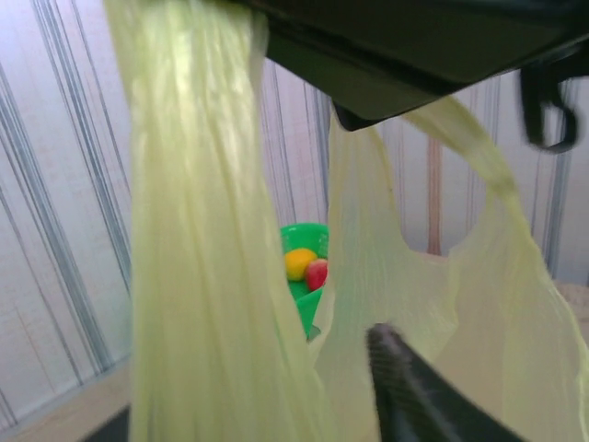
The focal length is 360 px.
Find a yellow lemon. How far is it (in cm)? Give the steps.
Location: (297, 258)
Opposite edges: (299, 249), (303, 276)
Span in pixels = sqrt((303 - 299)^2 + (276 - 249)^2) = 27 px
Real span: about 5.8 cm
Distance from the camera = focal length * real span / span in pixels = 360 * 5.8 / 27 = 77.3 cm
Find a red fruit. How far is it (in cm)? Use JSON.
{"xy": [316, 273], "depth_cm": 68.0}
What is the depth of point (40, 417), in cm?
50.6
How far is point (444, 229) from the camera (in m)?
0.808
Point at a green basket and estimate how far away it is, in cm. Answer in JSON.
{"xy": [307, 235], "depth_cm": 77.5}
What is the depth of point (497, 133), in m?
0.678
